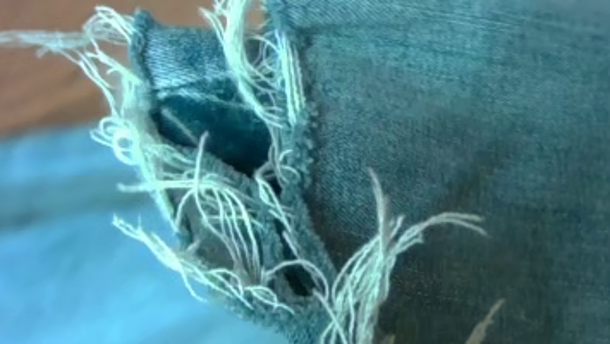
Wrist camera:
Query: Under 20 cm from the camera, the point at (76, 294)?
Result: no
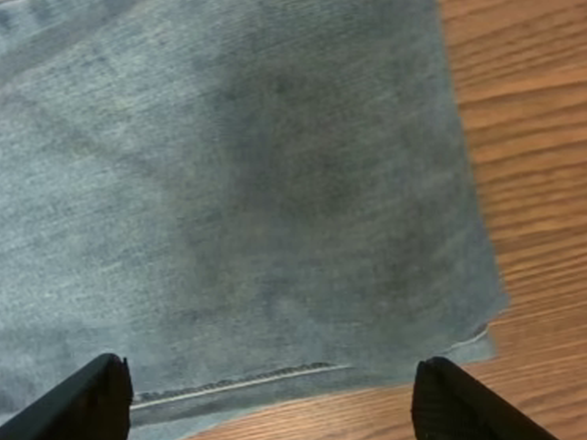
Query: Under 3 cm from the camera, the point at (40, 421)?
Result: no
